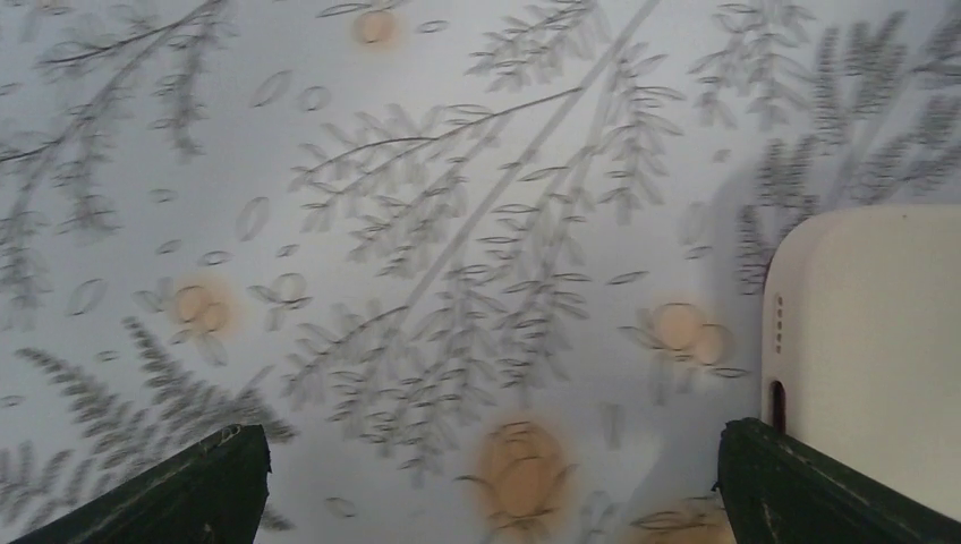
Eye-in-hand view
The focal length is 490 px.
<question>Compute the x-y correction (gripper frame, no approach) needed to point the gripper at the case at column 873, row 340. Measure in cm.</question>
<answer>7cm right / 2cm up</answer>
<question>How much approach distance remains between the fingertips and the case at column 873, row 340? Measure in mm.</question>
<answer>7mm</answer>
